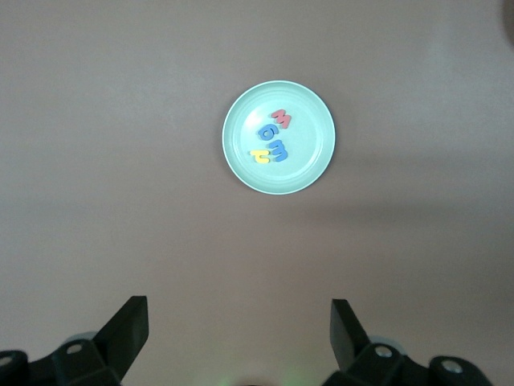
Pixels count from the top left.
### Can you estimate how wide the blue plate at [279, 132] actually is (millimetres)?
~199 millimeters

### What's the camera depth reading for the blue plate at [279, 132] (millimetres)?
~568 millimeters

